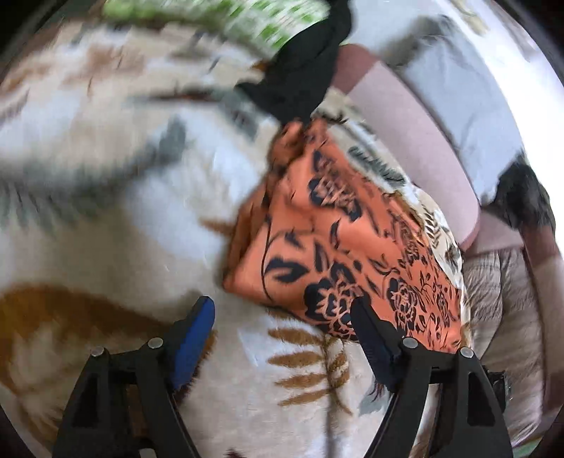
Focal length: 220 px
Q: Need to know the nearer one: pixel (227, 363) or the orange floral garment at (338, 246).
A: Looking at pixel (227, 363) and the orange floral garment at (338, 246), what sits nearer the lens is pixel (227, 363).
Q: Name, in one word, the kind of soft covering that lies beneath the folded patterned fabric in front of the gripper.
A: Blanket
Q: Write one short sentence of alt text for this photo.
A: A black two-fingered gripper reaches toward an orange cloth with black flowers on a leaf-patterned blanket.
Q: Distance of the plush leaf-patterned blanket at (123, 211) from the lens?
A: The plush leaf-patterned blanket at (123, 211) has a depth from the camera of 0.104 metres.
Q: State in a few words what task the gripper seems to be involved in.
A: Handling or folding cloth
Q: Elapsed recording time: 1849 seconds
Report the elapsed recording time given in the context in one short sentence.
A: The elapsed recording time is 1849 seconds.
